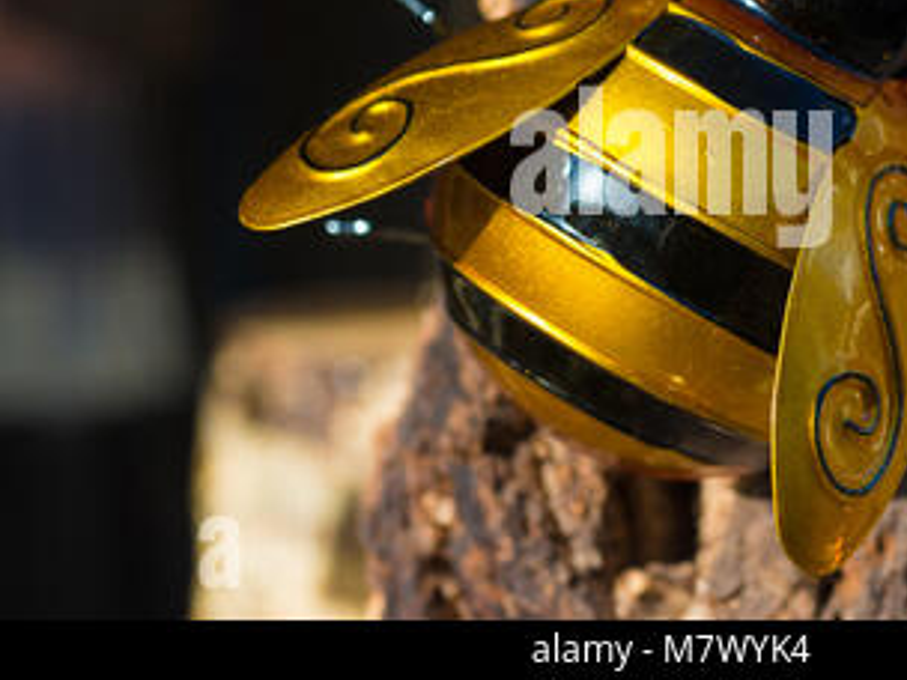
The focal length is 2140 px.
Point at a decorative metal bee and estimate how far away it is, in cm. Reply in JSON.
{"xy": [675, 263], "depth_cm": 44.3}
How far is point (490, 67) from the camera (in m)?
0.461
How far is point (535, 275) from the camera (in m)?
0.450
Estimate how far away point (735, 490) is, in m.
0.539
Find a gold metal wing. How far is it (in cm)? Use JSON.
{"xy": [860, 341], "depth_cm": 45.0}
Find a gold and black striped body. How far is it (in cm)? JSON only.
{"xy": [663, 263], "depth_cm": 44.3}
